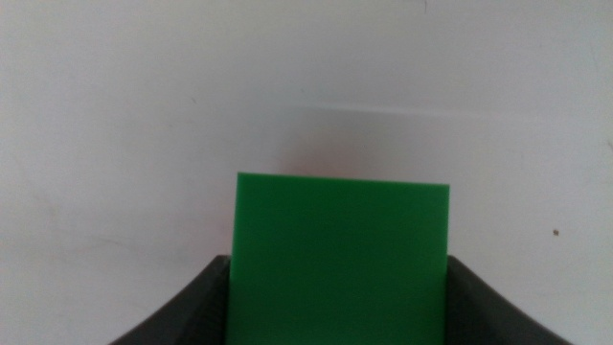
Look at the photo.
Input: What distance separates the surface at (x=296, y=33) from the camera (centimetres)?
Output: 24.5 centimetres
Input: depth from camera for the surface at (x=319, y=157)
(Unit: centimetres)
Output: 24.6 centimetres
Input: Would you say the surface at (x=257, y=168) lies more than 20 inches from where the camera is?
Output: no
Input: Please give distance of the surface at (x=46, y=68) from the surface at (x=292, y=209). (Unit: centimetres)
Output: 21.1 centimetres
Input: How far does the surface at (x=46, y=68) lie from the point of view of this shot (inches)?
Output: 9.6 inches
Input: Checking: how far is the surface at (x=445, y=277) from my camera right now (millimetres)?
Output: 106 millimetres
